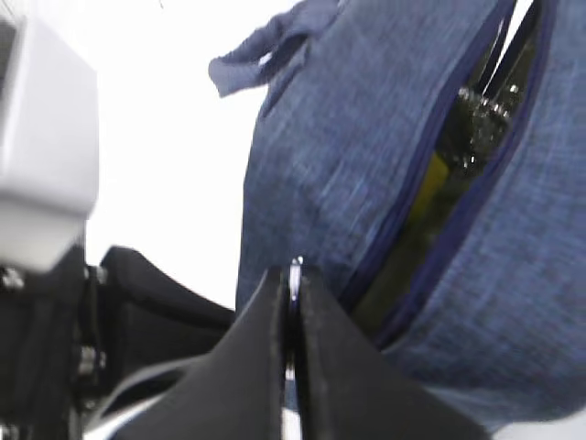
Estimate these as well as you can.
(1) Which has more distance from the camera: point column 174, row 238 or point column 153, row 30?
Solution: point column 153, row 30
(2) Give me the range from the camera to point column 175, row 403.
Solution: ~64 millimetres
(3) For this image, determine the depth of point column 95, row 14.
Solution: ~704 millimetres
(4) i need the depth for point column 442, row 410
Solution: ~62 millimetres
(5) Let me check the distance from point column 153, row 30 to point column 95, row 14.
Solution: ~141 millimetres
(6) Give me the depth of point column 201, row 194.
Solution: ~408 millimetres
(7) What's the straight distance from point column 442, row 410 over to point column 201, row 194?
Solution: ~364 millimetres
